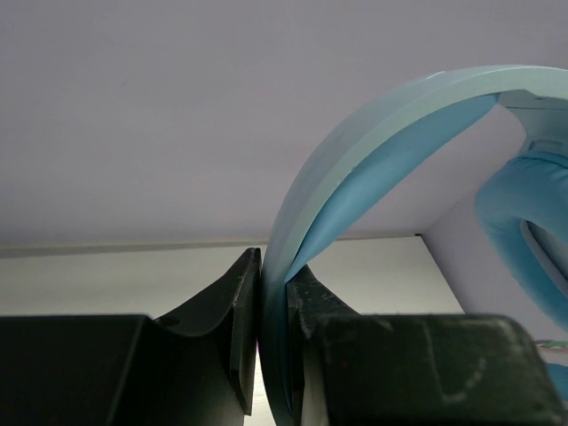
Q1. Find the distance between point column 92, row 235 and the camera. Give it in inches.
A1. 25.7

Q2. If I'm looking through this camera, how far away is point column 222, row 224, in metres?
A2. 0.738

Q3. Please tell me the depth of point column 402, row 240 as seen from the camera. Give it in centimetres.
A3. 102.0

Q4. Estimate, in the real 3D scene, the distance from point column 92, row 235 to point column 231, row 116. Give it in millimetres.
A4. 365

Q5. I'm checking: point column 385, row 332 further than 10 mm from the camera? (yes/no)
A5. yes

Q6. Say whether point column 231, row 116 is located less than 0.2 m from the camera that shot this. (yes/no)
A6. no

